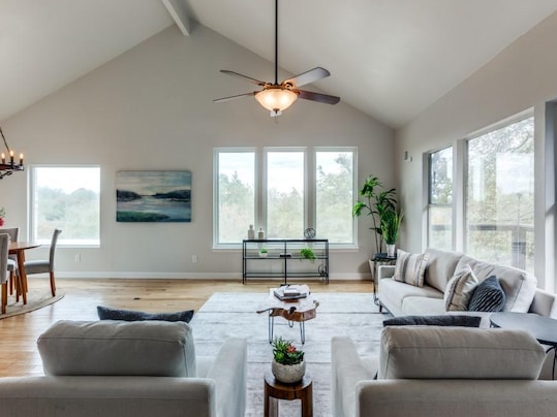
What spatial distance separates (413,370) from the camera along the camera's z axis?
118 centimetres

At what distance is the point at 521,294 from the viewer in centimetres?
230

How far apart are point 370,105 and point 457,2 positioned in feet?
9.04

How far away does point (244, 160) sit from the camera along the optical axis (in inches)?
235

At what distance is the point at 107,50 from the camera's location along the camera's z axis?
5.62 metres

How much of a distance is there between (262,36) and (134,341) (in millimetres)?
4920

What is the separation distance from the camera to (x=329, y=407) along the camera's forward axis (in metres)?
2.23

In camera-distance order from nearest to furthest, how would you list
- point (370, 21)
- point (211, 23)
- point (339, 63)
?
point (370, 21) < point (339, 63) < point (211, 23)

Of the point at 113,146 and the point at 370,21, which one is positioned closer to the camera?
the point at 370,21

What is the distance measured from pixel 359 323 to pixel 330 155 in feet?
10.4

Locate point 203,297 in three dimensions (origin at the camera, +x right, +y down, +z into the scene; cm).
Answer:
(-108, 128, 481)

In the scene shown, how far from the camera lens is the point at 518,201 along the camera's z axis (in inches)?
114

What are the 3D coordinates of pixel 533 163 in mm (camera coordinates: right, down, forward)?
(2089, -370, 2635)

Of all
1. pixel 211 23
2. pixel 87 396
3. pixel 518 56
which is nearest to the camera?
pixel 87 396

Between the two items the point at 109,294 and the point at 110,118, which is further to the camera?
the point at 110,118

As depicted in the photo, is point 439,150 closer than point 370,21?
No

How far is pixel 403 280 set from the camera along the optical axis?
3.77 metres

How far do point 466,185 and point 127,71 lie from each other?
5.74 meters

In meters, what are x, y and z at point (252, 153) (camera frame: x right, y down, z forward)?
(-0.46, -1.00, 5.95)

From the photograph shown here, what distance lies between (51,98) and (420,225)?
21.8 feet

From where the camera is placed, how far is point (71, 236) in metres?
6.14

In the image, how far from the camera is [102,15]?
4.89m

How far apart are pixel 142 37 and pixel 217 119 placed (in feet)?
6.18
